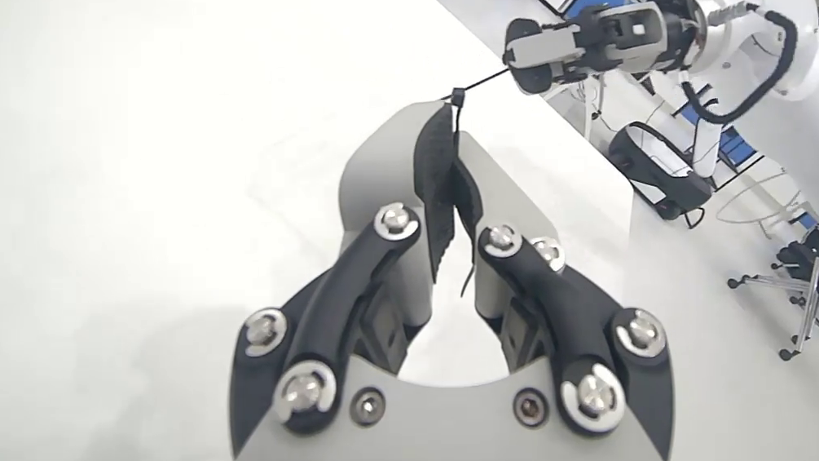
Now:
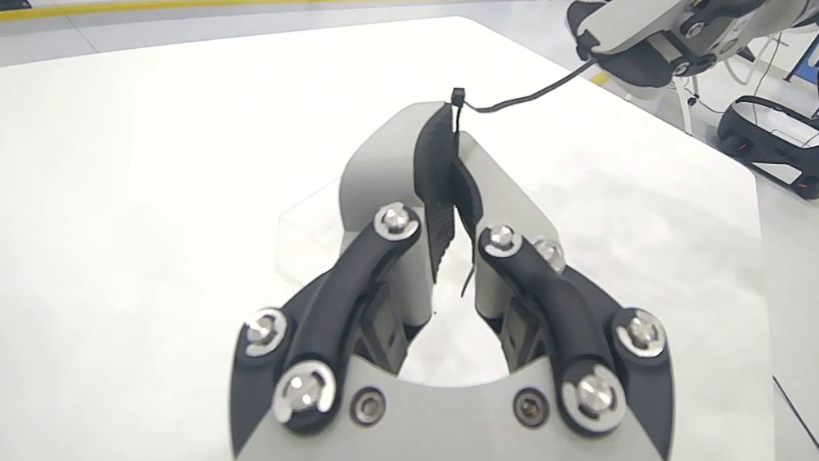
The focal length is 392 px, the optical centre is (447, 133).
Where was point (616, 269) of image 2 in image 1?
hidden
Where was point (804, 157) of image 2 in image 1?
[670, 184]
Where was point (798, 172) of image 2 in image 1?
[662, 195]
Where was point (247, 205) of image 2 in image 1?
[223, 136]
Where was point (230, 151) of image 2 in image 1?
[204, 79]
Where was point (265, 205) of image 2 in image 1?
[240, 139]
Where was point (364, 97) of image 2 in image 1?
[331, 52]
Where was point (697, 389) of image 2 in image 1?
hidden
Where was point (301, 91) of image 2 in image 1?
[272, 32]
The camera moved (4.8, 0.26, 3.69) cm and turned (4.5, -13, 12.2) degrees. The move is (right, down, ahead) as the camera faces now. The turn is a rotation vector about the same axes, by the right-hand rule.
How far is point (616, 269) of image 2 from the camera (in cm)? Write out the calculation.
Match in image 1: hidden, so can't triangulate
Depth ≈ 32.1 cm
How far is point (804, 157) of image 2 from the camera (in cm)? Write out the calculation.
Match in image 1: (670, 184)
Lens distortion: too large to triangulate
Depth ≈ 198.8 cm
